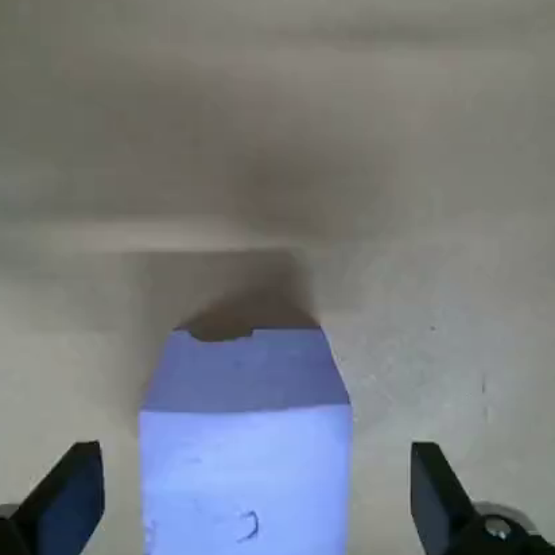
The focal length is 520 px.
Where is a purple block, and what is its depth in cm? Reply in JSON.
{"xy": [244, 419], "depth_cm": 13.4}
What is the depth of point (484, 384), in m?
0.215
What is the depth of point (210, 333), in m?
0.199
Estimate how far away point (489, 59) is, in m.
0.184
